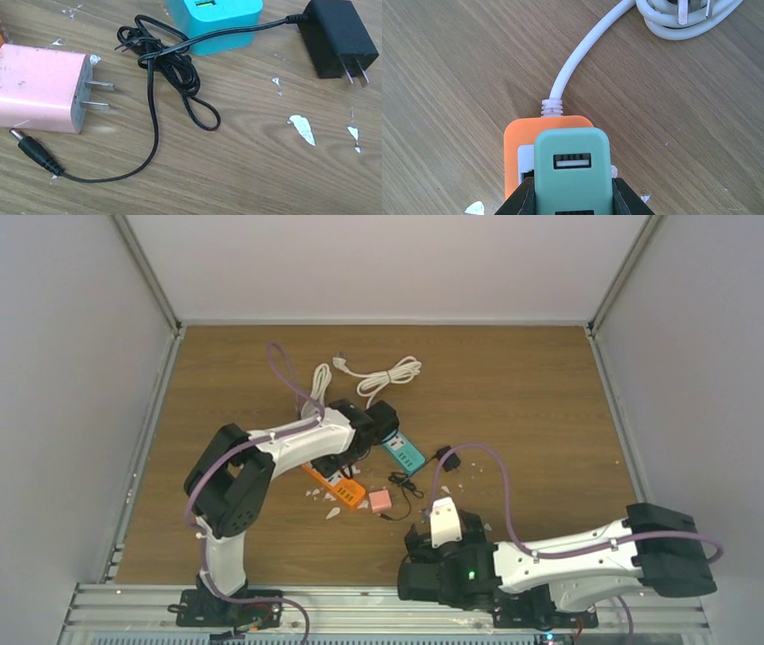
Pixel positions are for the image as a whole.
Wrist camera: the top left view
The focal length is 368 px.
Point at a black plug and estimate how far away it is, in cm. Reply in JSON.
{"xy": [338, 38], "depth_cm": 23.2}
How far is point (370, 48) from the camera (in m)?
0.235
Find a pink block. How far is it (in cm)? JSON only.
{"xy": [38, 89], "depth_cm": 17.9}
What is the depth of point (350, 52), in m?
0.228
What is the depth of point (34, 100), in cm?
17.6
